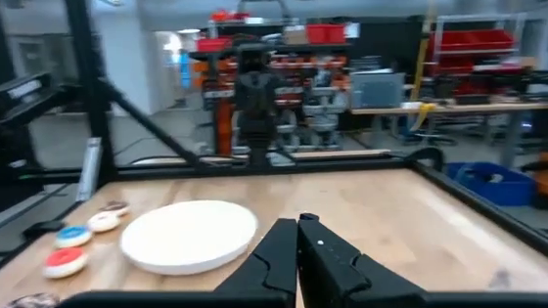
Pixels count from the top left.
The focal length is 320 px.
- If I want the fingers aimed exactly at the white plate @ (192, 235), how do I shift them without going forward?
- Move the gripper 0.118 m left and 0.197 m down.
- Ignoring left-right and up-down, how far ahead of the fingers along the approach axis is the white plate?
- Estimated 0.310 m.
